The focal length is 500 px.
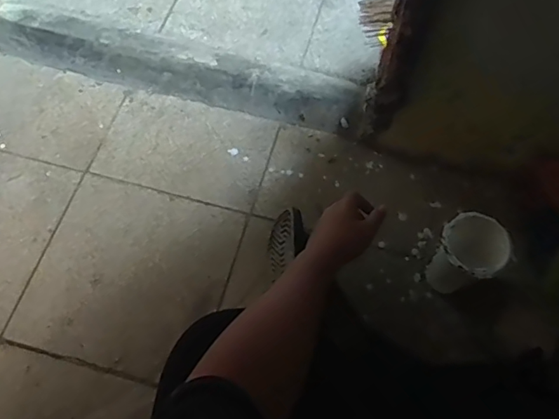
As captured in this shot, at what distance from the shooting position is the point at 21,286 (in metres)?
0.802

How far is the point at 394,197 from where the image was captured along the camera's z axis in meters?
0.900

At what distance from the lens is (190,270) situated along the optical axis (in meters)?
0.815

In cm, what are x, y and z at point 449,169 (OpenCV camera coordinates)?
(31.0, -7.2, 90.8)

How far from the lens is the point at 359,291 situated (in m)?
0.818

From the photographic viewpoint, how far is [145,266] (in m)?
0.817

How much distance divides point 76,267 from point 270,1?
70.4cm

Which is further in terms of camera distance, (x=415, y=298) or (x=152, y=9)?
(x=152, y=9)

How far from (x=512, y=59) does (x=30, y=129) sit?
83.5 cm

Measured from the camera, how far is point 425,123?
34.59 inches

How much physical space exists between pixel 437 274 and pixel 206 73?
1.880ft

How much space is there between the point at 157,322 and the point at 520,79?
0.659 meters

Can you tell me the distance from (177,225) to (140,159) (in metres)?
0.155

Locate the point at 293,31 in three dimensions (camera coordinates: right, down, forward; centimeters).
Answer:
(2.9, -38.3, 107.1)

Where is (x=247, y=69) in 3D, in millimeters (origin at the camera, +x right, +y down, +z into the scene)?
(-64, -278, 989)

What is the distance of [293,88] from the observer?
967 mm

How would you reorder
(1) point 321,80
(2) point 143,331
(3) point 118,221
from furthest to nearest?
(1) point 321,80 → (3) point 118,221 → (2) point 143,331

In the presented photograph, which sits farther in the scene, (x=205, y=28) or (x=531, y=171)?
(x=205, y=28)

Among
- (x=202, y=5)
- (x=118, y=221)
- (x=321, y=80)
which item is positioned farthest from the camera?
(x=202, y=5)

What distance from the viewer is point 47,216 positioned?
85.5 cm

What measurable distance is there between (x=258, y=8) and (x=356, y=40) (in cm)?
22.7

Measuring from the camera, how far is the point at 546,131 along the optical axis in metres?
0.774

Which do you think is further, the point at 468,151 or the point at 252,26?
the point at 252,26
